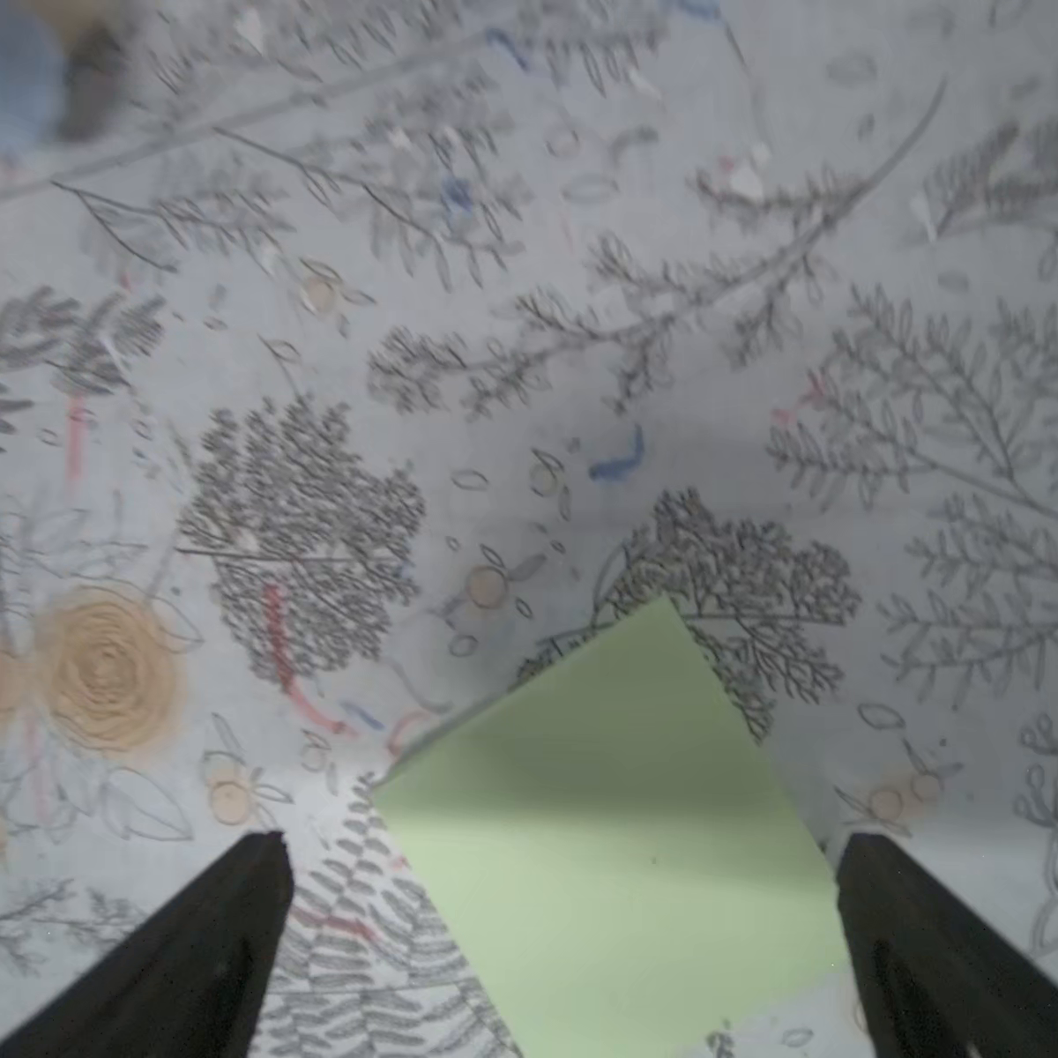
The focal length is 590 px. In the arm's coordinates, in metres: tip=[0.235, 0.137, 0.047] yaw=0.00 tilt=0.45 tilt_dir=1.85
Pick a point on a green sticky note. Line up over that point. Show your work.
Green sticky note: at (621, 868)
Spot straight below the gripper: (583, 791)
Offset right in the image: about 0.008 m
Offset up in the image: about -0.015 m
Image right, in the arm's axes = (cos(yaw), sin(yaw)) = (cos(0.00), sin(0.00)) = (1.000, 0.000)
Image up, in the arm's axes = (-sin(yaw), cos(yaw)) = (0.000, 1.000)
Move = offset right * image right + offset up * image up = 0.008 * (1.000, 0.000) + (-0.015) * (0.000, 1.000) = (0.008, -0.015) m
New position = tip + move = (0.235, 0.137) + (0.008, -0.015) = (0.243, 0.122) m
Distance to move = sqrt(0.008^2 + (-0.015)^2) = 0.017 m
Lined up to begin with (within 0.02 m)? 0.017 < 0.02, so yes
